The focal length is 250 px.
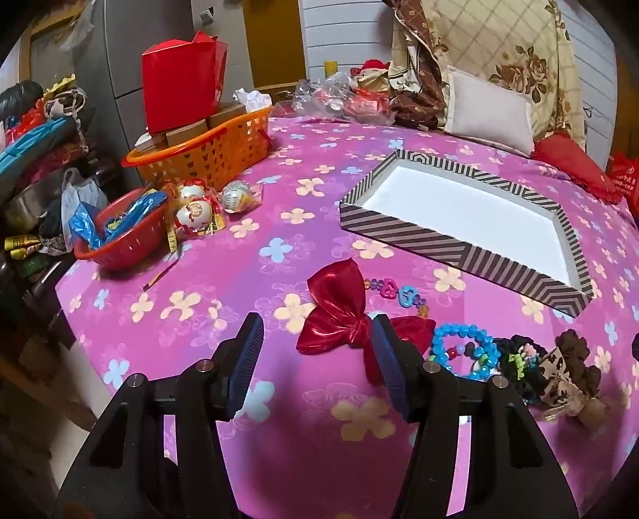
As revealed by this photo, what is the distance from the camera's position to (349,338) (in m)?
0.179

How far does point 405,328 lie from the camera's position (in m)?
0.173

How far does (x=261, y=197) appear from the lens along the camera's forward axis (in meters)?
0.366

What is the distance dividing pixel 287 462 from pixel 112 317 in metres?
0.259

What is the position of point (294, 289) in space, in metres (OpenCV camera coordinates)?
(-0.021, 0.027, 0.236)

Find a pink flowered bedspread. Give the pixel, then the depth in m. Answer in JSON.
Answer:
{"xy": [240, 280], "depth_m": 0.251}

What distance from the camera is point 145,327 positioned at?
0.211 meters

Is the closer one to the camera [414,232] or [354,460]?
[354,460]

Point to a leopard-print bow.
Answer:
[559, 379]

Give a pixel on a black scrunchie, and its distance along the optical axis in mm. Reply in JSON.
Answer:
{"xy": [513, 349], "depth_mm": 143}

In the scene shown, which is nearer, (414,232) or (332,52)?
(414,232)

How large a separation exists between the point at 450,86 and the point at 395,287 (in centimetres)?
104.8

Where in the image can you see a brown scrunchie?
[575, 355]

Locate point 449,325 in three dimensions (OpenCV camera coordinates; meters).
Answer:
(0.115, 0.055, 0.184)

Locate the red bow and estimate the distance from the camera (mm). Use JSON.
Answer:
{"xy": [340, 315], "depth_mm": 188}

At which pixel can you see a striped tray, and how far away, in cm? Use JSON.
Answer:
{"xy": [399, 232], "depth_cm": 24.8}

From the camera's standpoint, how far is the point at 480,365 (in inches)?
5.89

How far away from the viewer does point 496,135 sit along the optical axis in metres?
0.656

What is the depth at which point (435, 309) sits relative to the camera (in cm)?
20.3

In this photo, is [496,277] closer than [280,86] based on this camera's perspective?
Yes

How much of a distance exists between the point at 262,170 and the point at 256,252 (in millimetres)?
249

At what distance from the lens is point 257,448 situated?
13.2 centimetres

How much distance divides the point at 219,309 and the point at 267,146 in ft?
1.370
